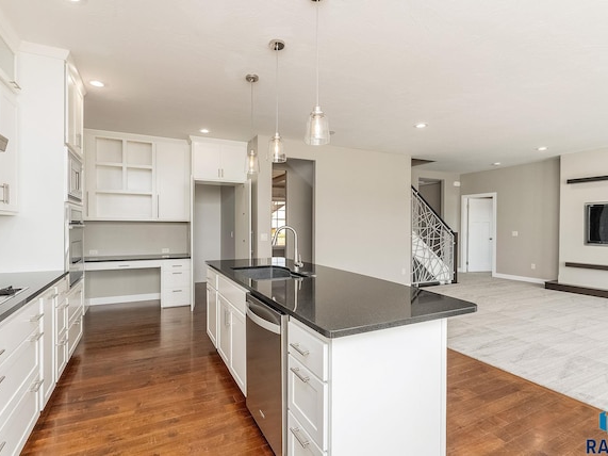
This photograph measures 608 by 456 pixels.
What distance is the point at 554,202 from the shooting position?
6.80 meters

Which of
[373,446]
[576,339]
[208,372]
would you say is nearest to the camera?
[373,446]

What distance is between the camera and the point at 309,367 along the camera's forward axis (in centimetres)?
136

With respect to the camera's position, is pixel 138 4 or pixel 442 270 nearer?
pixel 138 4

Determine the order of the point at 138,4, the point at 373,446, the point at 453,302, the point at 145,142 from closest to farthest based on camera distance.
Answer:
the point at 373,446 < the point at 453,302 < the point at 138,4 < the point at 145,142

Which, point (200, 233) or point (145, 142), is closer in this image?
point (145, 142)

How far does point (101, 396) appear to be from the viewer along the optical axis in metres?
2.31

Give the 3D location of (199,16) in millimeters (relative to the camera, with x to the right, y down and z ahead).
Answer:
(-720, -1452, 2147)

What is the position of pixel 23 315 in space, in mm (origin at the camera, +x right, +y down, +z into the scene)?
(-1515, 475, 1653)

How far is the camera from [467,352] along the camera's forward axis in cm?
324

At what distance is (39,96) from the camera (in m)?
2.46

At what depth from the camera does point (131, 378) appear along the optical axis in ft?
8.49

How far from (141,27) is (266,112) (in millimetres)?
1828

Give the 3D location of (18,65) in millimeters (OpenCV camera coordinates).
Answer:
(-2242, -1274, 2399)

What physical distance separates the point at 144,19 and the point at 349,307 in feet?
7.72

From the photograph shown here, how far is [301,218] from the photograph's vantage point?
21.9ft

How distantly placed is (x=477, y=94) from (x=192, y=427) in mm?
4047

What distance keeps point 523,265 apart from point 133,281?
8.10 meters

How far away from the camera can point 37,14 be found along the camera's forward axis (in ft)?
6.83

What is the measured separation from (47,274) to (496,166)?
8.63 meters

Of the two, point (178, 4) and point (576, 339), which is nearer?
point (178, 4)

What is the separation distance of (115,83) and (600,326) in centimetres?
631

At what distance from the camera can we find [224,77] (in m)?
3.01
